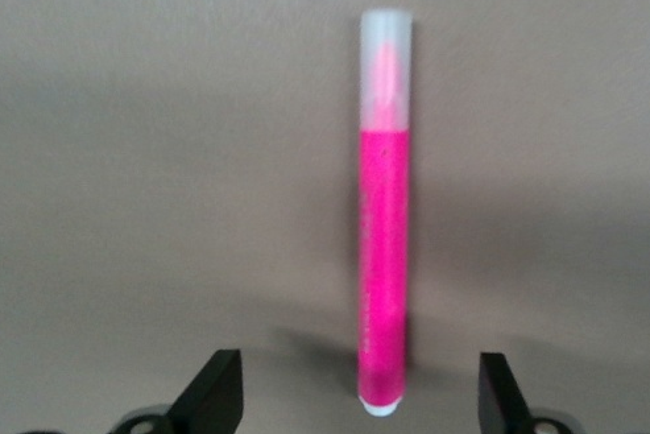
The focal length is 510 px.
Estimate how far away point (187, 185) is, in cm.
17.1
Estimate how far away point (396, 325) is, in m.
0.164
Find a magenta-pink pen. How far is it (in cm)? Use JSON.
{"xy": [385, 28], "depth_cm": 14.8}
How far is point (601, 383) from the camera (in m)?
0.177
